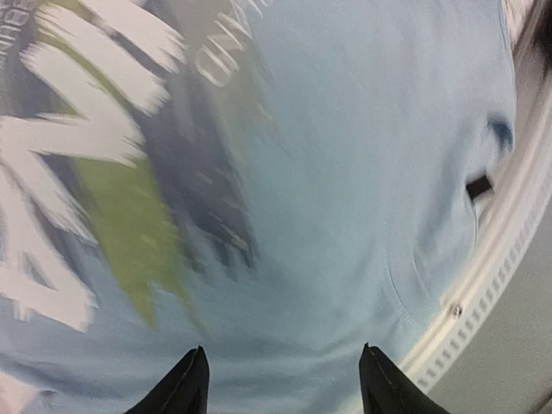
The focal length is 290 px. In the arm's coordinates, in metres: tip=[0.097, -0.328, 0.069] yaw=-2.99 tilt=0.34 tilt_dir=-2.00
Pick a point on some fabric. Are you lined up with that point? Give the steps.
Fabric: pixel (235, 176)
Going straight down, the gripper lands at: (261, 291)
Offset right in the picture ≈ -0.011 m
Offset up in the picture ≈ 0.064 m
Picture right, in the arm's axes = (cos(yaw), sin(yaw)) = (cos(-2.99), sin(-2.99)) = (-0.989, -0.151)
Picture up, in the arm's axes = (-sin(yaw), cos(yaw)) = (0.151, -0.989)
Move = offset right · picture right + offset up · picture up = -0.011 · (-0.989, -0.151) + 0.064 · (0.151, -0.989) = (0.021, -0.062) m
Goal = tip + move = (0.097, -0.328) + (0.021, -0.062) = (0.118, -0.390) m
Distance to move = √(0.021² + (-0.062)²) = 0.065 m
Lined up (within 0.02 m)? 0.065 ≥ 0.02, so no
